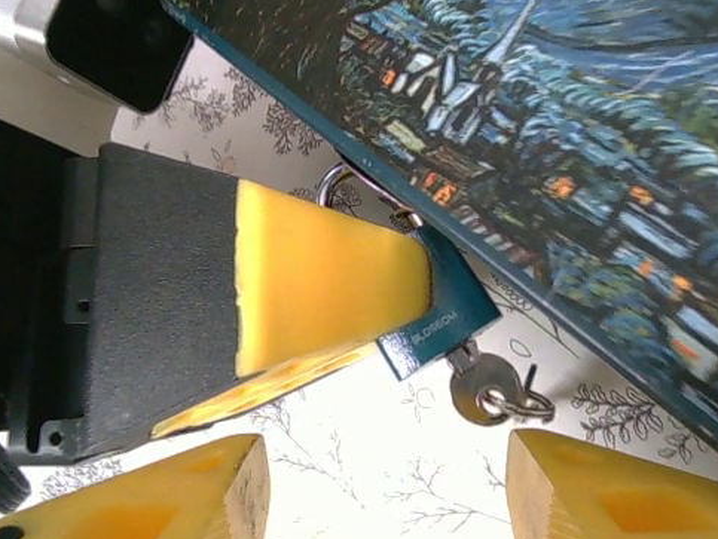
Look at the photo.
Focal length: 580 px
* **closer one (the point at (195, 174), the point at (320, 480)):** point at (195, 174)
* **the point at (86, 198) or the point at (339, 88) farther away:** point at (86, 198)
* **the point at (406, 33) depth value (inches):** 3.7
* **measured depth of the point at (195, 388) (inches):** 4.0
* **depth to the point at (253, 226) (inches):** 4.1
* **Euclidean distance the point at (195, 174) to the point at (320, 480) (inches):** 4.3
